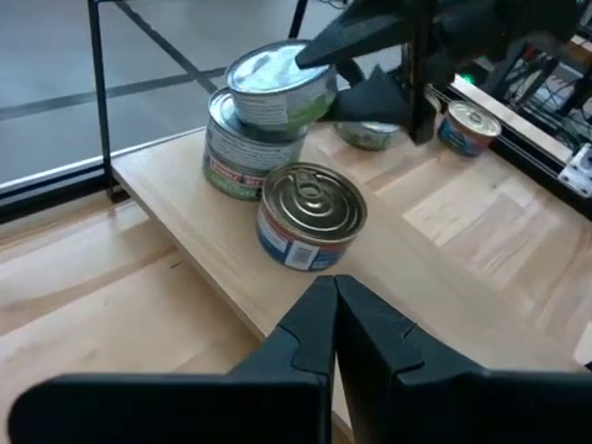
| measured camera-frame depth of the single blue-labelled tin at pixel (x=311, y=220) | 299 mm |
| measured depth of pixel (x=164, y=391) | 35 mm |
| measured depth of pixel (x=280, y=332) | 71 mm |
